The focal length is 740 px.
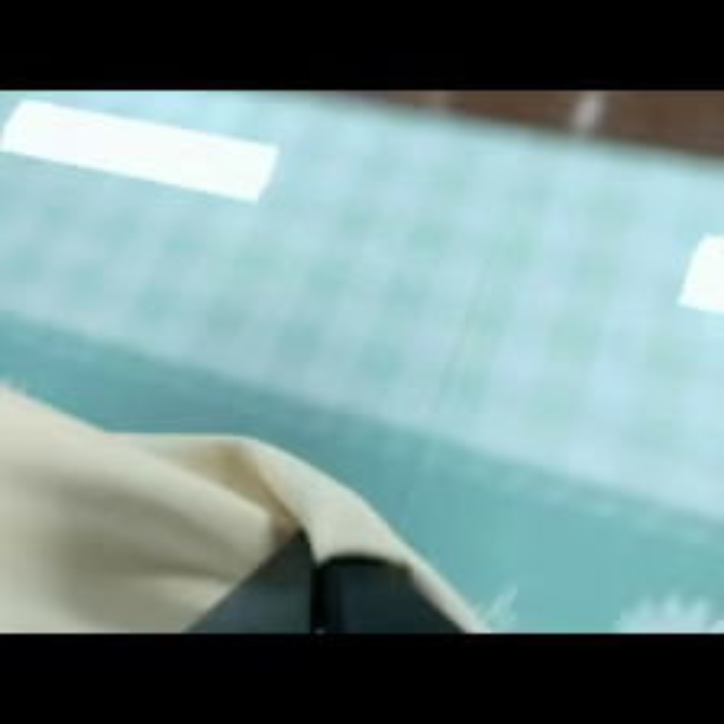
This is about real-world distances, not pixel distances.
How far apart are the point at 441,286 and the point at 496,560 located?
0.270m

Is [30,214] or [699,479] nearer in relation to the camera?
[699,479]

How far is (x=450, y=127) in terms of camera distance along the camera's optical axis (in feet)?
2.568

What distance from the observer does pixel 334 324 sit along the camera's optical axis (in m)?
0.712

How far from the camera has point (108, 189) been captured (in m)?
0.809

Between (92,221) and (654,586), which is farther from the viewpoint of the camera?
(92,221)

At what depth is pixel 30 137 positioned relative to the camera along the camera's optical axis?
84.9 centimetres

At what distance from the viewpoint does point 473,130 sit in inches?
30.56

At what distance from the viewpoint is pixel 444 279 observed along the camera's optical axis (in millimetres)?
718

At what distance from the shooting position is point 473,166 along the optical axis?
75.9cm

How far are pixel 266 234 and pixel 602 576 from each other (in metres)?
0.453

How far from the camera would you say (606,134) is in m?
0.751

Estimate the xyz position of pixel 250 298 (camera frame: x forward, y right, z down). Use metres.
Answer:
(0.733, -0.063, -0.102)

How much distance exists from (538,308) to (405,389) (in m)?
0.148

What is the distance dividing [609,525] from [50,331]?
0.550 meters

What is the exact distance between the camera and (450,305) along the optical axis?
2.315 ft

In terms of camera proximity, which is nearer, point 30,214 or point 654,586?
point 654,586

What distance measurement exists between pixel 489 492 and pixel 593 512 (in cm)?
8.3

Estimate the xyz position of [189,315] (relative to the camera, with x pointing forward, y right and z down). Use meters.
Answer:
(0.732, -0.124, -0.086)

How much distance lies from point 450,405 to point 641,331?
0.605ft

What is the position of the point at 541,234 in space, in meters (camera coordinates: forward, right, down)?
(0.719, 0.220, -0.163)
